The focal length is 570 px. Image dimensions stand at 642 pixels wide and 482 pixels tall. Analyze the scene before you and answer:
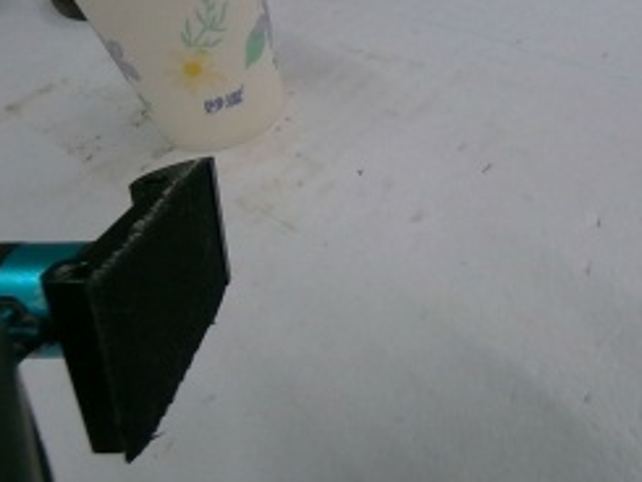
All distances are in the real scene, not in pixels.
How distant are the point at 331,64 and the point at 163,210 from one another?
0.19m

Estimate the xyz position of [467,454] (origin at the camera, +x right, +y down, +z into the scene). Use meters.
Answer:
(0.034, 0.049, 0.129)

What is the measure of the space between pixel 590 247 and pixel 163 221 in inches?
4.92

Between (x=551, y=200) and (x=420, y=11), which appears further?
(x=420, y=11)

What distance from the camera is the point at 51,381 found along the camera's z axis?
16.9cm

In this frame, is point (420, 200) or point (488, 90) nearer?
point (420, 200)

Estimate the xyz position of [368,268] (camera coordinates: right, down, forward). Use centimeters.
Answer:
(1.5, 0.8, 17.2)

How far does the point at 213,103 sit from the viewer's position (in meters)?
0.21

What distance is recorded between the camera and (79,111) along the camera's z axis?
27.0 cm

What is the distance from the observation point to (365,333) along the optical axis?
0.514 ft

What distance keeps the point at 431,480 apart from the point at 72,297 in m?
0.09

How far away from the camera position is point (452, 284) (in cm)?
16.2

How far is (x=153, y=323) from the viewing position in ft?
0.27

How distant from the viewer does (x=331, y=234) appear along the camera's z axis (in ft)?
0.61

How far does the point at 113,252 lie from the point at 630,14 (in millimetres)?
259

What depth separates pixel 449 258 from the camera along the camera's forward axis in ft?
0.55

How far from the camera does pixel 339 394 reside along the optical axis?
0.15m

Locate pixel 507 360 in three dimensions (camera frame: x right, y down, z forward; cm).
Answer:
(4.8, 3.1, 14.2)

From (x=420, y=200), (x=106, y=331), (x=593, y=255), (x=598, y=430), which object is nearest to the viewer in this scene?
(x=106, y=331)

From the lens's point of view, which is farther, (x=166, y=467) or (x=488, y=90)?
(x=488, y=90)

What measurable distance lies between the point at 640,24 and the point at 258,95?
0.565 feet

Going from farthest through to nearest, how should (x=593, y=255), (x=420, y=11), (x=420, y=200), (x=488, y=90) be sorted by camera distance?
1. (x=420, y=11)
2. (x=488, y=90)
3. (x=420, y=200)
4. (x=593, y=255)

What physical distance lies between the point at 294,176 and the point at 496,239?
0.08m
